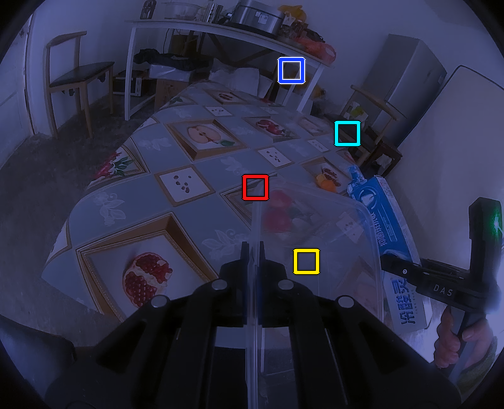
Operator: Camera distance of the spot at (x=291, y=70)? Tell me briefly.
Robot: Approximately 179.9 cm.
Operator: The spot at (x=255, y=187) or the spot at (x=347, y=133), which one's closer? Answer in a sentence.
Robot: The spot at (x=255, y=187) is nearer.
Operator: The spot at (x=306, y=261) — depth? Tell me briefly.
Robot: 17.1 cm from the camera.
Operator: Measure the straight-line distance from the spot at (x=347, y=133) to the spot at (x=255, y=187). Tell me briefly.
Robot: Around 104.9 cm, point to point.
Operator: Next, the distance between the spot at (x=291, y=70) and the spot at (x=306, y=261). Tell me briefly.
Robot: Best guess: 226.0 cm.
